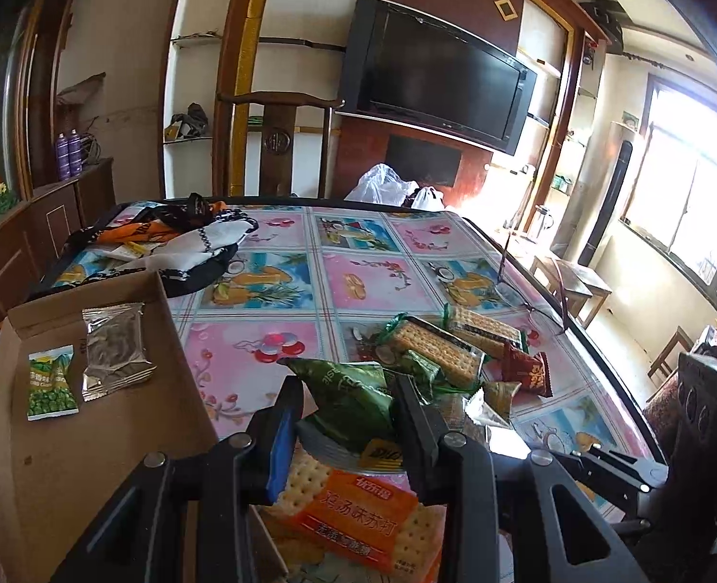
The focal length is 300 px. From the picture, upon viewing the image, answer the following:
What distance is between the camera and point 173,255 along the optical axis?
28.6cm

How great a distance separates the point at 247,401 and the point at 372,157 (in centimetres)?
157.8

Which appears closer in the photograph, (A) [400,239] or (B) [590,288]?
(A) [400,239]

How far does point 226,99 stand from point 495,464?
1.138 metres

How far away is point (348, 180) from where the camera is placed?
1.569 meters

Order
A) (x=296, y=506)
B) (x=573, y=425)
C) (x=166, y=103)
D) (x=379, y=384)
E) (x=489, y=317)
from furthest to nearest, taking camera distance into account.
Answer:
(x=166, y=103), (x=489, y=317), (x=573, y=425), (x=296, y=506), (x=379, y=384)

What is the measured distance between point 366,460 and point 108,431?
19.9 cm

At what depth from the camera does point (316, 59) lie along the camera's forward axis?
113.1 cm

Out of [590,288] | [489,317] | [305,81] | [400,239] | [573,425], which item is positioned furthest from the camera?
[590,288]

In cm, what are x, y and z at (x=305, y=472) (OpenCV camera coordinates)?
(-3.2, 11.1, 15.4)

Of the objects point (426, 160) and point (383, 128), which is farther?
point (426, 160)

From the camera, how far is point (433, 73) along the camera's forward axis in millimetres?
1221

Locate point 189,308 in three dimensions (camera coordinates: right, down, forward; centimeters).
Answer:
(-17.9, 1.7, 27.6)

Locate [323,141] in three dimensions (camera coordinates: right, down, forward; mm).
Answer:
(-128, -570, 1008)

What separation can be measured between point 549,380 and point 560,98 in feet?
7.883

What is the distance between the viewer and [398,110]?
131.6 centimetres

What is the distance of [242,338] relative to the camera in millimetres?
260

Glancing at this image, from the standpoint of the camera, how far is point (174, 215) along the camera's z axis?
1.268 feet

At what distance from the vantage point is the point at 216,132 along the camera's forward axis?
1.113m

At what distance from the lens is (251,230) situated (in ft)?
1.320

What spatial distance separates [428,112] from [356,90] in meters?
0.426

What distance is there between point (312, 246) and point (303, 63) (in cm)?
129.7

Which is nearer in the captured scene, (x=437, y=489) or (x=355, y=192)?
(x=437, y=489)
